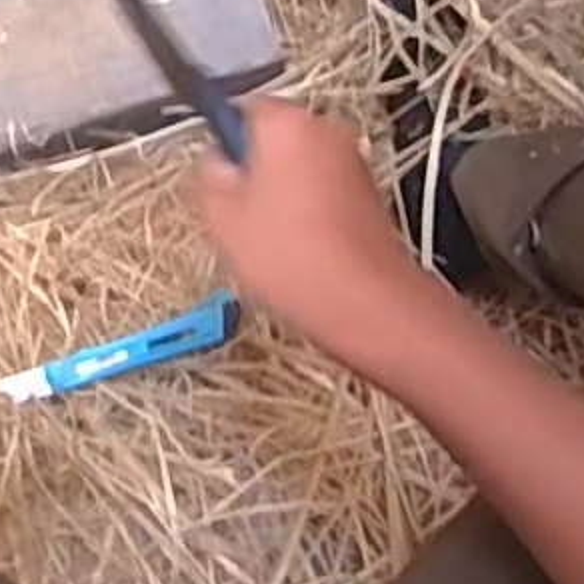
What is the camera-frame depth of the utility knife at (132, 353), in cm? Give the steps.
Edge pixels: (12, 401), (240, 310)
True span across the view ≈ 17.1 cm
Apparent span = √((240 − 12)² + (401 − 310)²) = 245 px
Focal length ≈ 1110 px
Depth = focal length × true span / apparent span = 1110 × 17.1 / 245 = 77.5 cm
